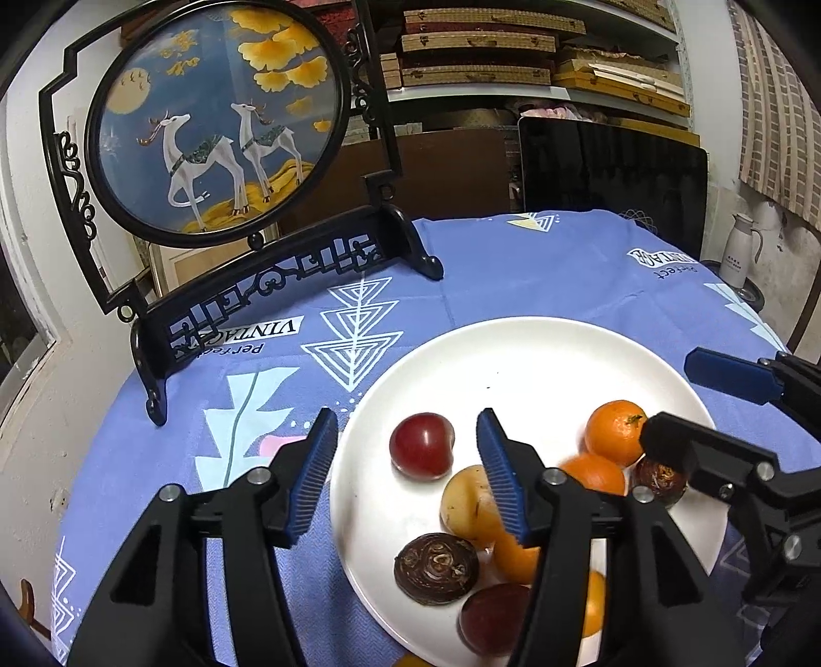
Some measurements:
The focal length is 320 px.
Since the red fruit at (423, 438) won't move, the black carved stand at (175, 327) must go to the right in the image to meet it.
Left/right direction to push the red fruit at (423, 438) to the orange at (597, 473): right.
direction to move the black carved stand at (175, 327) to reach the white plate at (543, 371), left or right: right
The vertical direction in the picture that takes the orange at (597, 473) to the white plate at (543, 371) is up.
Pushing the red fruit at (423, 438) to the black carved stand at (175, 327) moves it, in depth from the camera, farther
